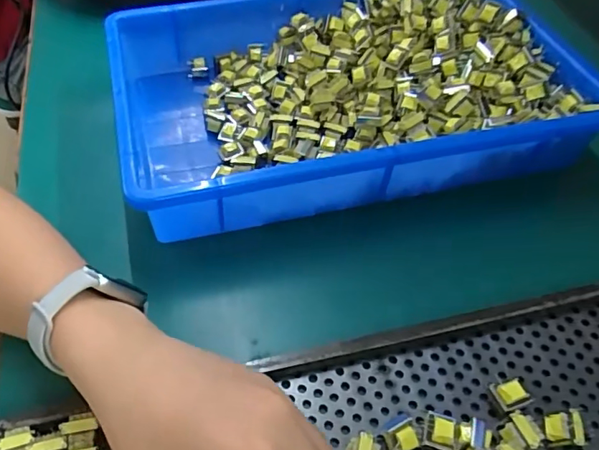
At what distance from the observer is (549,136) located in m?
0.39

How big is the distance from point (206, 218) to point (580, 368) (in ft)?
0.83

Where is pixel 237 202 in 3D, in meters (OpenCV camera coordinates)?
(-0.042, -0.015, 0.344)

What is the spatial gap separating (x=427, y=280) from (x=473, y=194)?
7.8cm

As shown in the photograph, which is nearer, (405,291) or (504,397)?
(504,397)

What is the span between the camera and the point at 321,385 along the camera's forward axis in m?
0.31

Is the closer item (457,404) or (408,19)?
(457,404)

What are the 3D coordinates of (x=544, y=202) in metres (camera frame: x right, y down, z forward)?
(0.200, -0.017, 0.446)

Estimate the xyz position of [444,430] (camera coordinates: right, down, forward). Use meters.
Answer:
(0.078, 0.112, 0.277)

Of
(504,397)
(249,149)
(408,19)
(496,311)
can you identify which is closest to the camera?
(504,397)

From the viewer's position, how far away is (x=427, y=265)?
0.44 metres

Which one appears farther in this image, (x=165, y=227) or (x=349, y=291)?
(x=349, y=291)

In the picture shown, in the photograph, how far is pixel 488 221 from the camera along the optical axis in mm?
440

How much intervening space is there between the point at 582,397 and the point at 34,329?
1.026 feet

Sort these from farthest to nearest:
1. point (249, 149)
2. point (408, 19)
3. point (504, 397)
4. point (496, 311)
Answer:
1. point (408, 19)
2. point (249, 149)
3. point (496, 311)
4. point (504, 397)

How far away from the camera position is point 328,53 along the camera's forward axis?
0.48 metres

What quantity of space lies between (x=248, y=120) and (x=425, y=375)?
25.3cm

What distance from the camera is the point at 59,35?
0.60 m

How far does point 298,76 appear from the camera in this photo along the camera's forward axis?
475mm

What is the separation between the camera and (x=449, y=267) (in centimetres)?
44.3

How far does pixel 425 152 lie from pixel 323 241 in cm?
10.2

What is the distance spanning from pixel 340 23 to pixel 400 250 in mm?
221

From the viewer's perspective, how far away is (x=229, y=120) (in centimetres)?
44.4
